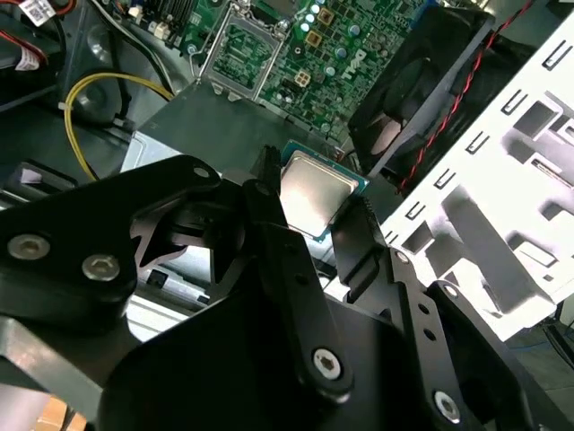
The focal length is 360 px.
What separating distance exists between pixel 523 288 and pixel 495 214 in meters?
0.136

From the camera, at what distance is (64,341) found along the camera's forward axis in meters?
0.060

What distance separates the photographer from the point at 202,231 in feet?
0.352

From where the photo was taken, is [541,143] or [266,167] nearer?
[266,167]

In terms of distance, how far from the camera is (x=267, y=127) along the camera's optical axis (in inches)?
11.55

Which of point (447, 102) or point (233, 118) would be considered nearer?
point (447, 102)

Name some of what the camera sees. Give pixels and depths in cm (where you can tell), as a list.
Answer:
- black fan (430,81)
- cpu (314,192): 14.8 cm

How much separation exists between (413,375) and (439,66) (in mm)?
179

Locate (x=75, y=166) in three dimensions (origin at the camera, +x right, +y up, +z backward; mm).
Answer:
(-189, 42, -315)

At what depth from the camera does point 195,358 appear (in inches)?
2.39

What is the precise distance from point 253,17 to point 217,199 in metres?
0.224

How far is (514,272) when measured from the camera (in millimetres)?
281

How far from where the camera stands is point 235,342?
6.7 cm

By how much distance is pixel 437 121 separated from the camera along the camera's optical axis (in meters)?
0.174

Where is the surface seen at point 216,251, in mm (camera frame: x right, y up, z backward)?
(-22, -12, -111)

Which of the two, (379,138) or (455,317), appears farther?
(379,138)

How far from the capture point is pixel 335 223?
0.513 feet

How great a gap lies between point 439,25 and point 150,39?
22.6 centimetres
